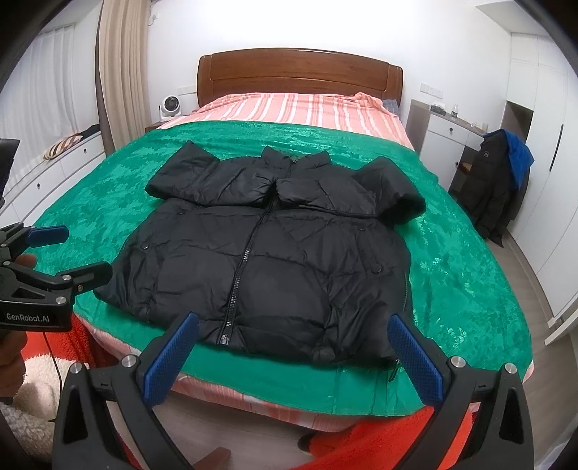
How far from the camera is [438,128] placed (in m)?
1.288

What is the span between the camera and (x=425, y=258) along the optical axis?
1.337 feet

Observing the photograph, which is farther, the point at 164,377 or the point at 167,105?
the point at 167,105

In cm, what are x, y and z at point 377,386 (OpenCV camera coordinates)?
(12.1, 19.0, 24.3)

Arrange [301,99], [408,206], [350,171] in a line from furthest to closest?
1. [301,99]
2. [350,171]
3. [408,206]

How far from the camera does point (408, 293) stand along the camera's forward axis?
26.6 cm

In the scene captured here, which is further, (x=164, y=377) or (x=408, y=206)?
(x=408, y=206)

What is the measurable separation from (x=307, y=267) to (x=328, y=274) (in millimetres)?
33

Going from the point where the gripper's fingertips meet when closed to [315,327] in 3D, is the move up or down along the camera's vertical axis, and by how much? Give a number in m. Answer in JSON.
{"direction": "down", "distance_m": 0.060}

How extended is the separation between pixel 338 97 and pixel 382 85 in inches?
17.98

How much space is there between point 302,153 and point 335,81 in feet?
4.591

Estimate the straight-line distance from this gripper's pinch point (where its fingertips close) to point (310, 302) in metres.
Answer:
0.150

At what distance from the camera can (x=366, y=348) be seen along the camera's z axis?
0.223m

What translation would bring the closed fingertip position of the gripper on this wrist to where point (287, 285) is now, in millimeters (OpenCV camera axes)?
(-4, 12, 158)

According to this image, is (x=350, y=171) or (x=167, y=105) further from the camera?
(x=167, y=105)

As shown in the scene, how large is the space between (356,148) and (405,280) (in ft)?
2.550

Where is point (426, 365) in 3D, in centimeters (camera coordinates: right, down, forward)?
(5.2, 4.4, 6.3)

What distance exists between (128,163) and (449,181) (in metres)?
2.312

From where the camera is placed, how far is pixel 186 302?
0.268 metres

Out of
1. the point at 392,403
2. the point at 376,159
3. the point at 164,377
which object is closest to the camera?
the point at 164,377

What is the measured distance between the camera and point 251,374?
252 mm

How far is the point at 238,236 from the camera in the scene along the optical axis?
350mm

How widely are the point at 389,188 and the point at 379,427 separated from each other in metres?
0.436

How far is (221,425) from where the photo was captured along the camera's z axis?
54.3 cm

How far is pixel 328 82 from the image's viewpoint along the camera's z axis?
1505 millimetres

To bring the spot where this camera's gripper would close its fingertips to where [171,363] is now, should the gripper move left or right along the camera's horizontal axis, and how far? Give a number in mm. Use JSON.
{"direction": "left", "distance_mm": 51}

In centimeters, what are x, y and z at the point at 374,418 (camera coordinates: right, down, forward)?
(13.0, 26.1, 24.7)
